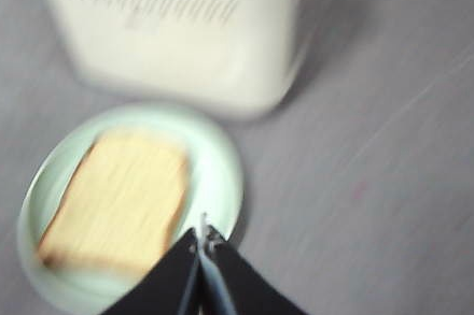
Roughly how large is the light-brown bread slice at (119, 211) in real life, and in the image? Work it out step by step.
Real size: about 13.9 cm
Endpoints: (93, 265), (157, 136)
Apparent size = sqrt((157 - 93)^2 + (265 - 136)^2) = 144 px
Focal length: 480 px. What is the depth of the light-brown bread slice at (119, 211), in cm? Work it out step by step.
Depth = focal length * real size / apparent size = 480 * 13.9 / 144 = 46.3 cm
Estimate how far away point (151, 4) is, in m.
0.409
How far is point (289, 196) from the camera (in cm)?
45.9
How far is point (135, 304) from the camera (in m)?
0.088
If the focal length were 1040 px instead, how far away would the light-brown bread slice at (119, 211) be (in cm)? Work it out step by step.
Depth = focal length * real size / apparent size = 1040 * 13.9 / 144 = 100.4 cm
